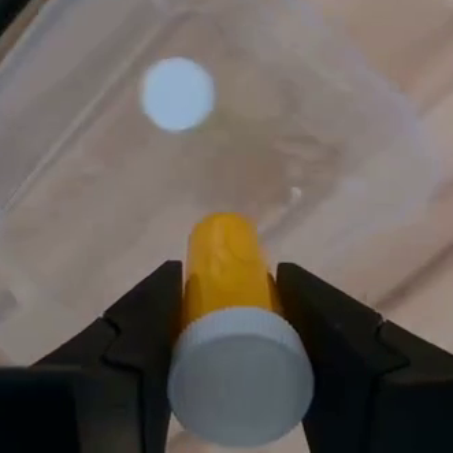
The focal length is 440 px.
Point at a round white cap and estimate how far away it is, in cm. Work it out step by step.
Position in the image: (178, 88)
Endpoints: (141, 94), (214, 94)
Size in the image = 214 - 141 = 73 px
True size ≈ 2.7 cm
Depth = focal length * true size / size in the image = 440 * 2.7 / 73 = 16.3 cm
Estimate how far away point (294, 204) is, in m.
0.229
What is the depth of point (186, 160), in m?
0.231
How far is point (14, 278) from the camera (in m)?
0.256
